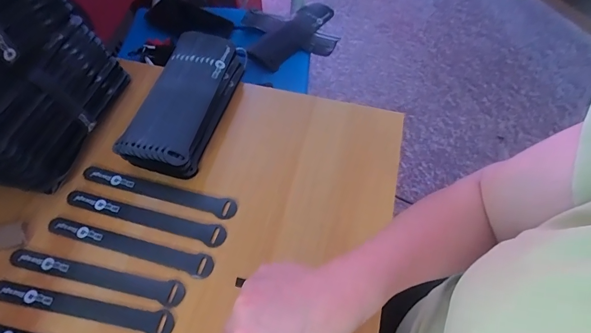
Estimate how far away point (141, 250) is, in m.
0.388
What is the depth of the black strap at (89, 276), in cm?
37.4
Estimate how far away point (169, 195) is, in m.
0.422
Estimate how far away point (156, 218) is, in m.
0.405
